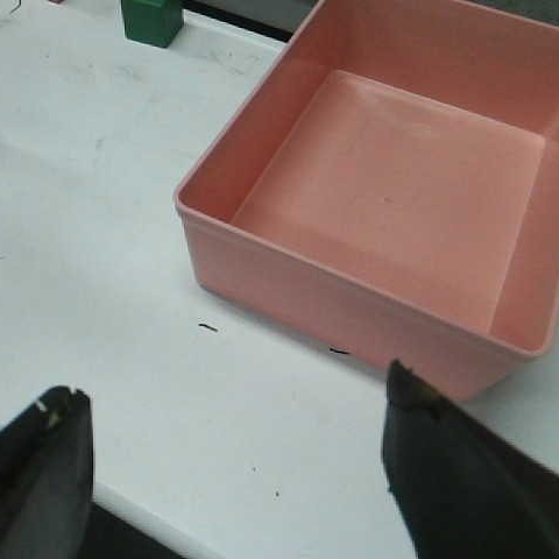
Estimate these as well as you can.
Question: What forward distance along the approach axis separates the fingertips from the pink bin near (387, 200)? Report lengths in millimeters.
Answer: 390 millimeters forward.

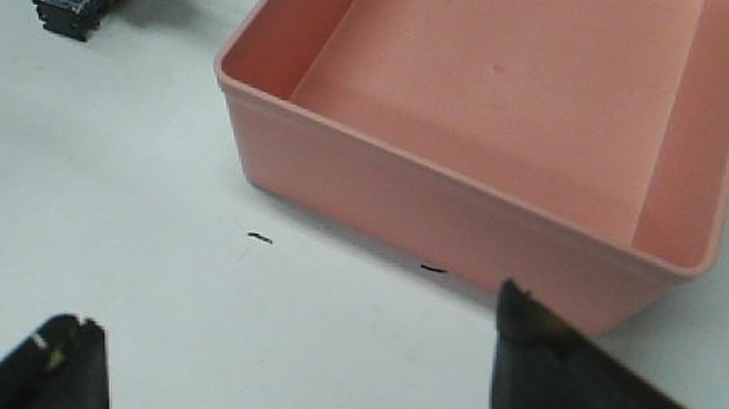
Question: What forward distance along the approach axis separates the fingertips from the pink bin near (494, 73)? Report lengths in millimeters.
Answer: 386 millimeters forward.

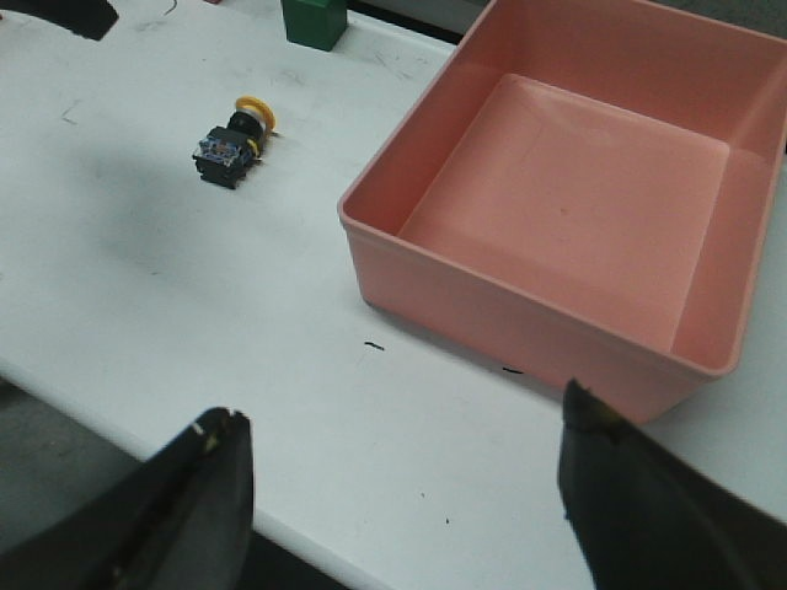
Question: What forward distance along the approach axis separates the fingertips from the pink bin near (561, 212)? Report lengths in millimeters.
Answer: 388 millimeters forward.

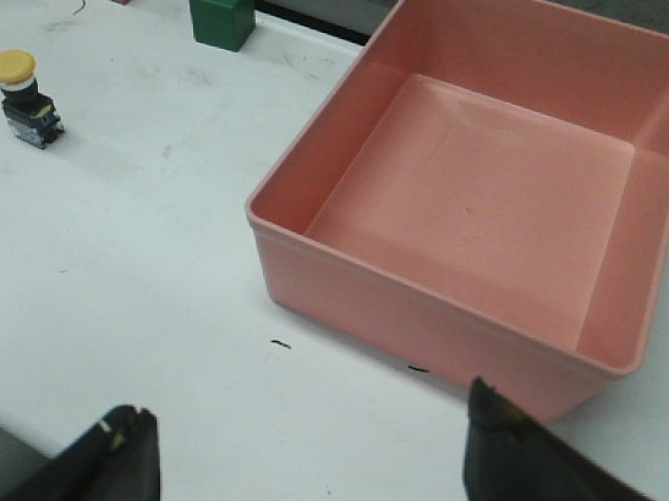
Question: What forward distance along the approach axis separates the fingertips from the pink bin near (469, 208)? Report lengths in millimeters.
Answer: 393 millimeters forward.

